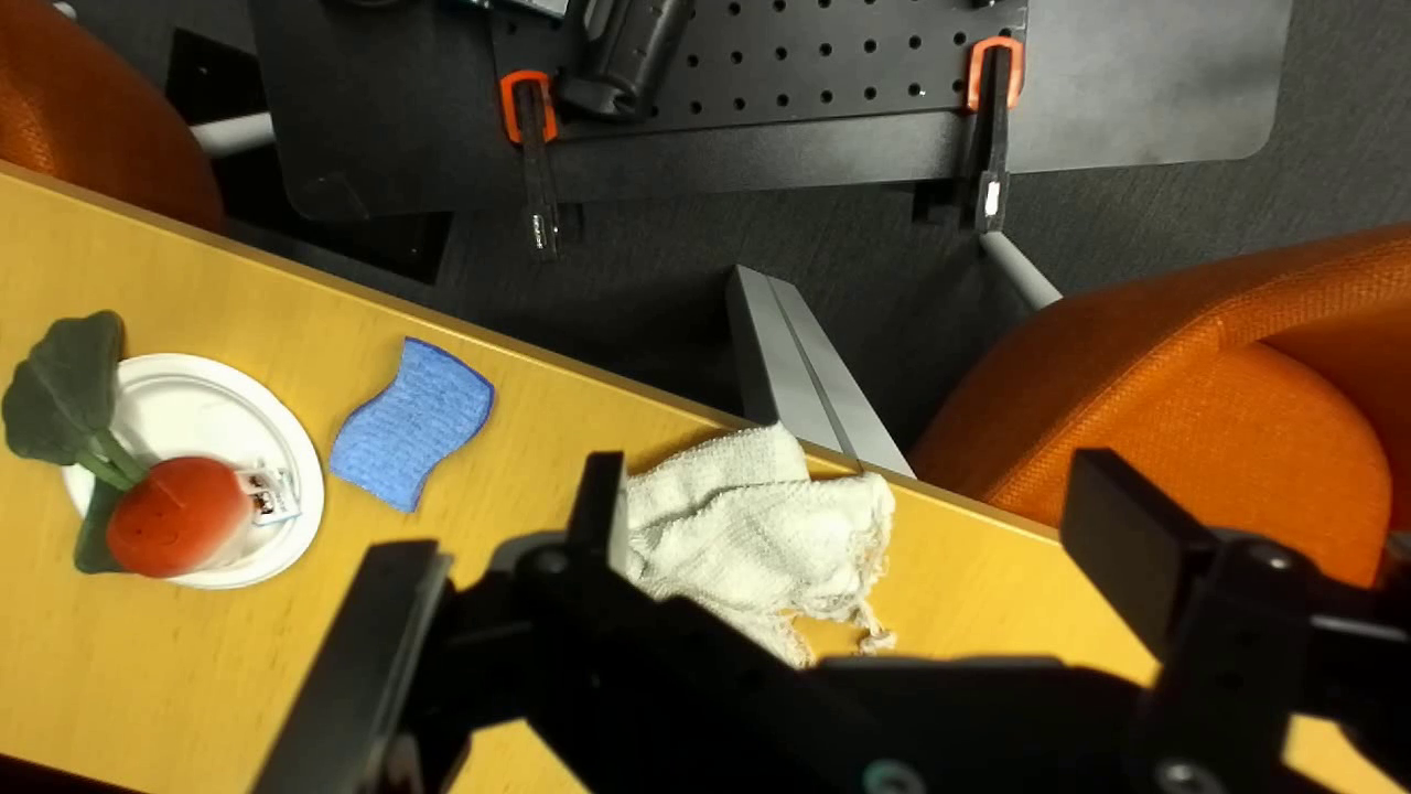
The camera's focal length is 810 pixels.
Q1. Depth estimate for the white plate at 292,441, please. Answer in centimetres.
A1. I'd say 54.7 centimetres.

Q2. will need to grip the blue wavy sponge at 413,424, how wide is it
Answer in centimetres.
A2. Roughly 6.0 centimetres.

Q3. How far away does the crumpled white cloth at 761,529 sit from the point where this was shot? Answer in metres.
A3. I'd estimate 0.540 metres.

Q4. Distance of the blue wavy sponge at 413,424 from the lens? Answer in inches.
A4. I'd say 21.1 inches.

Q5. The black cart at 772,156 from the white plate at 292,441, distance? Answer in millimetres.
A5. Estimated: 369 millimetres.

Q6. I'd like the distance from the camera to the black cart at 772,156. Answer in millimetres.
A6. Depth: 489 millimetres.

